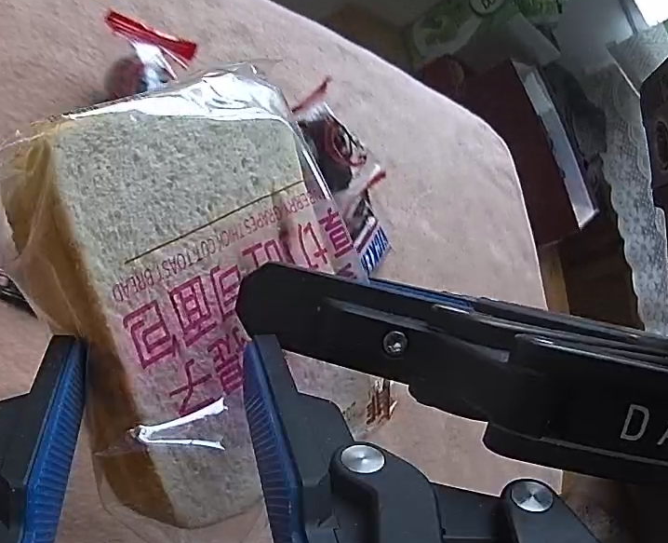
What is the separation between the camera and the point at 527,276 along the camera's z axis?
0.514m

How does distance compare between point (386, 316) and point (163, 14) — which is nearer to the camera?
point (386, 316)

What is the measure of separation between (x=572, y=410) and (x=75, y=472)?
17.8 cm

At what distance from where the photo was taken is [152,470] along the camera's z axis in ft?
0.384

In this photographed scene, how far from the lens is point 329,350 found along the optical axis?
119mm

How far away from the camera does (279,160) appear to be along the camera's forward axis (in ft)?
0.491

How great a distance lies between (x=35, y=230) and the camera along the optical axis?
0.346 ft

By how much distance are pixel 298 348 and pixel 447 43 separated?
96.4 cm

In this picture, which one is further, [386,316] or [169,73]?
[169,73]

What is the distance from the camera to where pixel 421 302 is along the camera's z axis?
4.49 inches

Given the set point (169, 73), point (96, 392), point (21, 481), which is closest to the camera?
point (21, 481)

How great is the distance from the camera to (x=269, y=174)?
14.6 cm

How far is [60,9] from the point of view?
234mm

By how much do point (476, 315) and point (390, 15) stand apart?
3.313 ft

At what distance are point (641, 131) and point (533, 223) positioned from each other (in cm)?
50.2

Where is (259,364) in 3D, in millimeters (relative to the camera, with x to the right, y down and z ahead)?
(-14, 18, 110)

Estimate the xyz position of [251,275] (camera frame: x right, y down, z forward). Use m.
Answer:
(-0.018, 0.001, 0.128)

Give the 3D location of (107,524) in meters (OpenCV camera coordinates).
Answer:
(-0.080, 0.101, 0.194)

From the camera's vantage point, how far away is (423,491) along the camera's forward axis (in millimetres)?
79

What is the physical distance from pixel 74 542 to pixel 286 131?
16.5 centimetres

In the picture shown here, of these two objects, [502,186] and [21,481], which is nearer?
[21,481]

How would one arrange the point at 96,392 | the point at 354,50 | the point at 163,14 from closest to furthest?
1. the point at 96,392
2. the point at 163,14
3. the point at 354,50

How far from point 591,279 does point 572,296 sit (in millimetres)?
67
